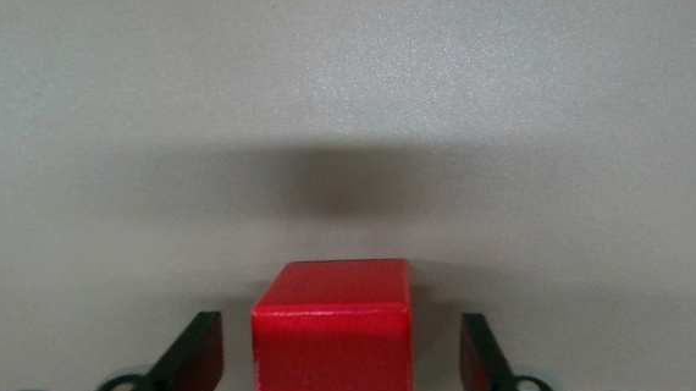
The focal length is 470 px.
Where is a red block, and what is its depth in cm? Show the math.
Pixel: (331, 323)
Edge pixels: (254, 353), (410, 348)
Span in pixels = sqrt((410 - 254)^2 + (353 - 348)^2) = 156 px
Actual span: about 4.8 cm
Depth = focal length * actual span / span in pixels = 470 * 4.8 / 156 = 14.5 cm
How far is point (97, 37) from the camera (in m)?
0.188
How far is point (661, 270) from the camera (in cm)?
18.7
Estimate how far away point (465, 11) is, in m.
0.183
